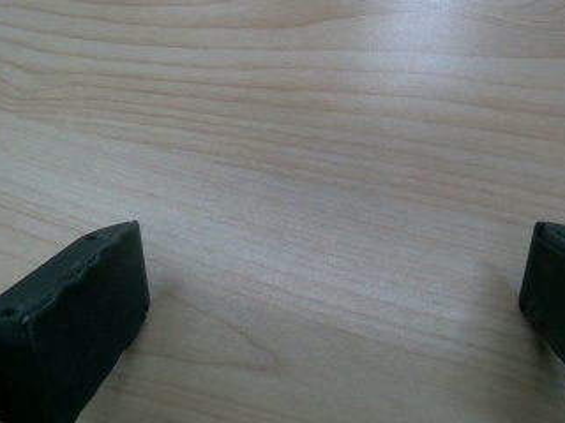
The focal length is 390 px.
Identify the one closer to the camera: point [401, 219] or point [37, 44]. point [401, 219]
Give me the range from the camera to point [32, 235]. Use inches. Digits only. 4.3
Could you estimate how far point [258, 66] is from the camera, in inches? Digits only. 5.3
What's the z-distance of point [256, 371] from the camera, in inches? Digits only. 3.5
Which object lies further away from the lens, point [549, 110] or point [36, 305]? point [549, 110]
Q: distance between point [401, 219] and point [258, 66], in inches? Digits only. 2.9
